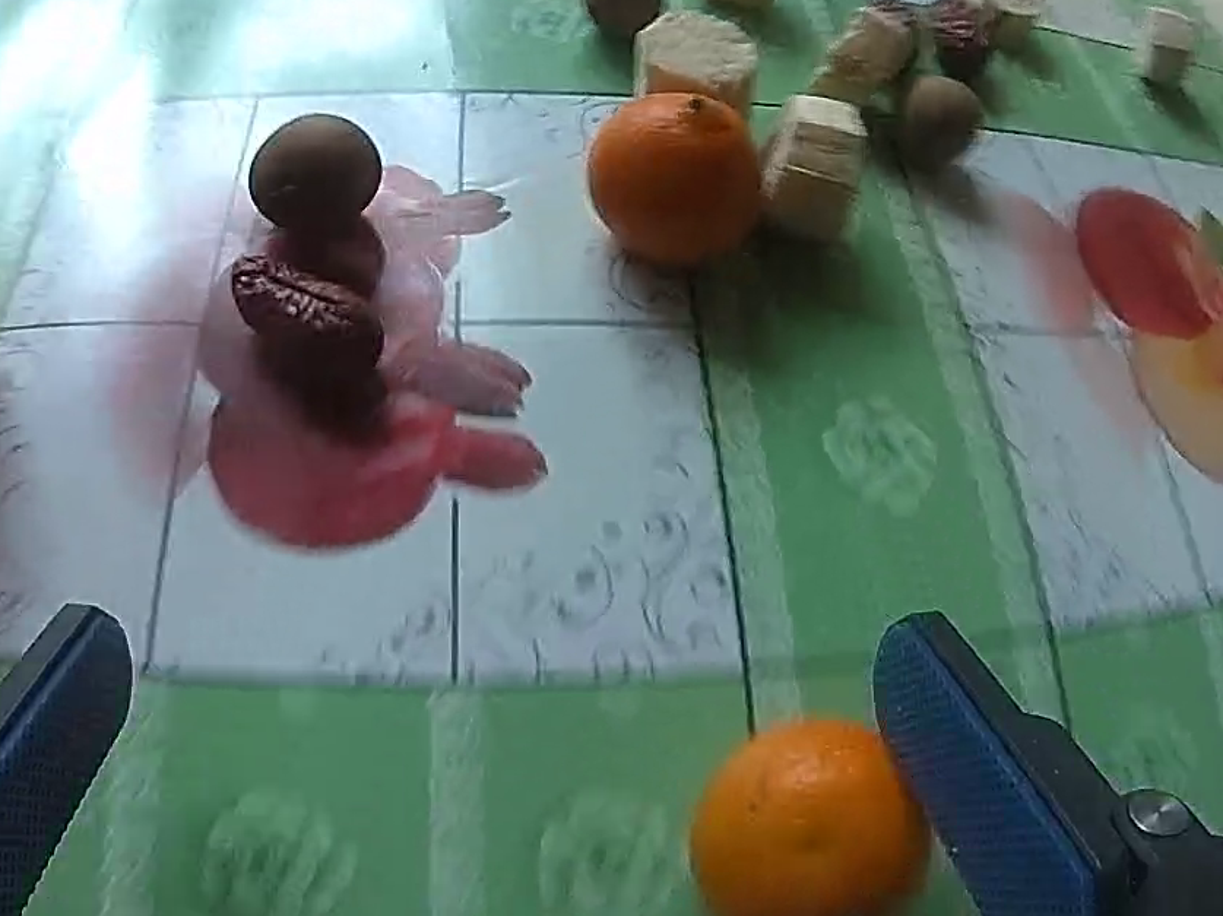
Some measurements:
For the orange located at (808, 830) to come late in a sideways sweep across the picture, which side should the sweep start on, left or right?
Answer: Left
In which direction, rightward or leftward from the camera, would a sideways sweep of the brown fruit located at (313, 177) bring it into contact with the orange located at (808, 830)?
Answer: Rightward
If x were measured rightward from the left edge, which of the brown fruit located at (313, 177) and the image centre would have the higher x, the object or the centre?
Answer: The centre
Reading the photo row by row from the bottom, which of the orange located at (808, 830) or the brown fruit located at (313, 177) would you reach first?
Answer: The orange
